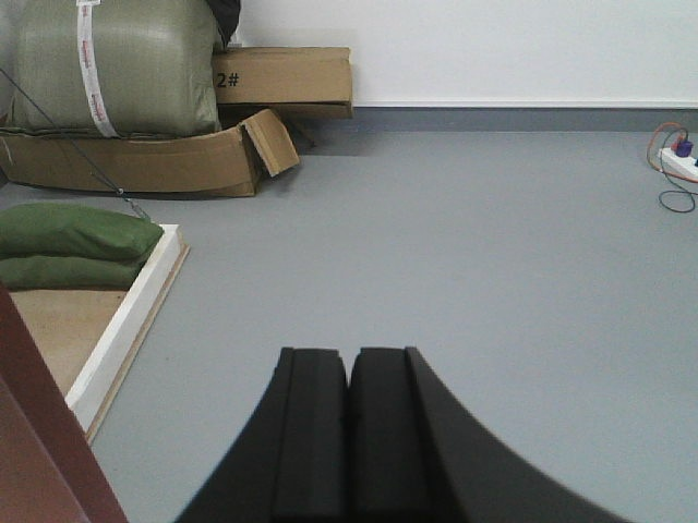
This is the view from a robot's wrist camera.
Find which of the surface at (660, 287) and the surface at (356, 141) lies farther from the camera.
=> The surface at (356, 141), by depth.
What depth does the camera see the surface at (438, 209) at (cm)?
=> 187 centimeters from the camera.
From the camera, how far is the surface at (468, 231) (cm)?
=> 176 centimeters.
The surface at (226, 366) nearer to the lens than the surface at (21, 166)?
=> Yes.
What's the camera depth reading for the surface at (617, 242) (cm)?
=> The camera is 170 centimeters from the surface at (617, 242).
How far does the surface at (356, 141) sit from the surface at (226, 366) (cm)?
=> Somewhere around 129 centimeters.
